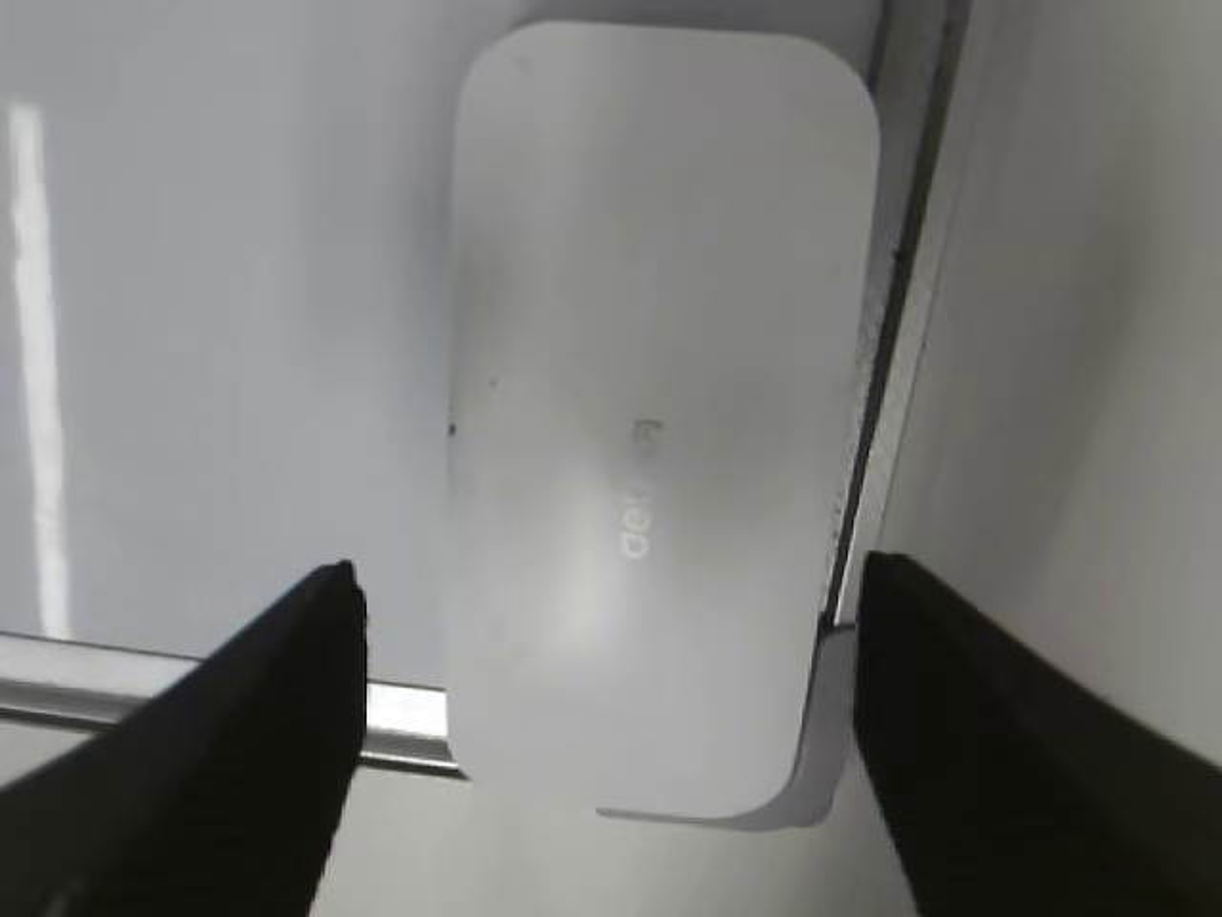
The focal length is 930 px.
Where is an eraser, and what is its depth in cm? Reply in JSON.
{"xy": [659, 402], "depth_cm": 15.5}
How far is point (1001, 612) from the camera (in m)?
0.198
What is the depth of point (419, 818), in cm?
22.3
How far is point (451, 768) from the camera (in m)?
0.217
